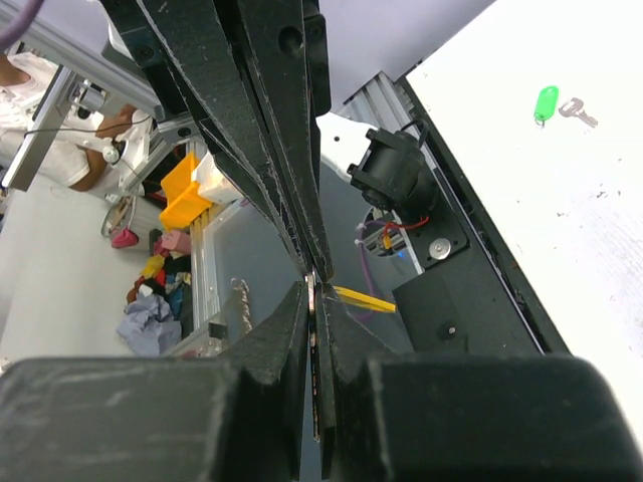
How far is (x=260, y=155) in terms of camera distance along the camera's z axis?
130mm

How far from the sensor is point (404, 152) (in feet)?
1.478

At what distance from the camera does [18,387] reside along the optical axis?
32mm

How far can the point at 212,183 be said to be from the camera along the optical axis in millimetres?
845

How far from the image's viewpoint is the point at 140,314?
2.260m

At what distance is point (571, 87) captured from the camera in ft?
1.575

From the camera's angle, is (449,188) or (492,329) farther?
(449,188)

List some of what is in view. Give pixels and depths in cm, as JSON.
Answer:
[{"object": "green tag", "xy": [546, 103], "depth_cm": 49.4}, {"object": "silver key", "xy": [578, 110], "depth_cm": 46.5}]

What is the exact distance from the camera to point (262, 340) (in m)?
0.087

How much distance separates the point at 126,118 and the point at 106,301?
5.184ft

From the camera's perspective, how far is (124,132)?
127.1 cm

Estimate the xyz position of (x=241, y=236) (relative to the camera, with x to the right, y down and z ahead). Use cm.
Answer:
(-16.4, -0.7, 83.6)

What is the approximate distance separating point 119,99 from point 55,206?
6.524ft

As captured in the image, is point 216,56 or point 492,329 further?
point 492,329

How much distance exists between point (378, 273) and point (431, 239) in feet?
0.308

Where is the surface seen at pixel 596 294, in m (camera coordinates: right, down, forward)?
(0.279, 0.056, 0.394)

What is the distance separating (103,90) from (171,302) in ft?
5.945

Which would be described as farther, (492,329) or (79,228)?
(79,228)
